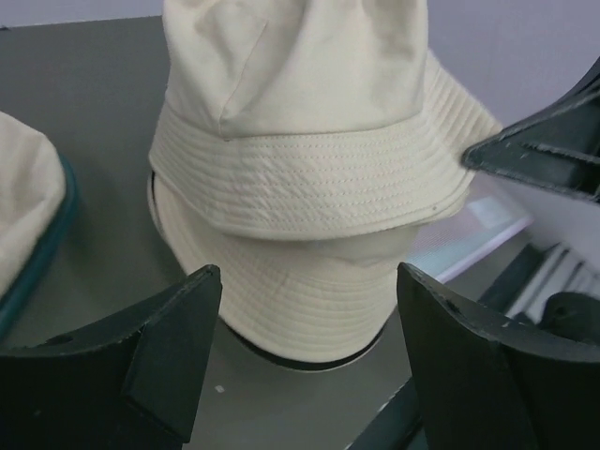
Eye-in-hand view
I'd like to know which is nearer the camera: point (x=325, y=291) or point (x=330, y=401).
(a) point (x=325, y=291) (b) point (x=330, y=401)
a
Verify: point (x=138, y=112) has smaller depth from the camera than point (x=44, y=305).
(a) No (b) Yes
a
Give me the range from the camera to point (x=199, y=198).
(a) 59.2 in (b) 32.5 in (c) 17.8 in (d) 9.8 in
d
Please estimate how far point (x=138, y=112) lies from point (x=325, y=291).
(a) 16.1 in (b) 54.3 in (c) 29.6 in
a
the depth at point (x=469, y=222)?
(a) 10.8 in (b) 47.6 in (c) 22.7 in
c
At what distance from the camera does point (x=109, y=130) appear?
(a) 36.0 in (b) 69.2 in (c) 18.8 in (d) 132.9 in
c
